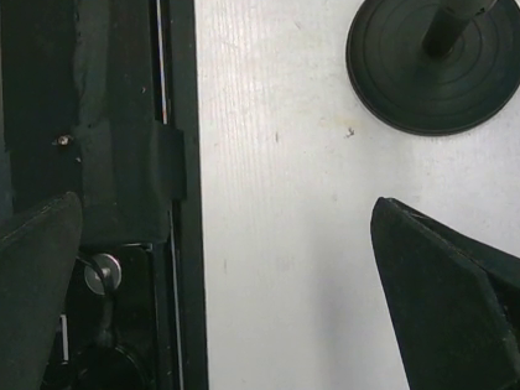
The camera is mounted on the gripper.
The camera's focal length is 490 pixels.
Tell me whether the jaws would still fall short of the black rail located at 125,100 once pushed 94 millimetres along their axis. Answer: Yes.
Estimate the left/right move needed to align the gripper with the black rail located at 125,100. Answer in mm. Spell it out. Answer: Seventy-nine millimetres left.
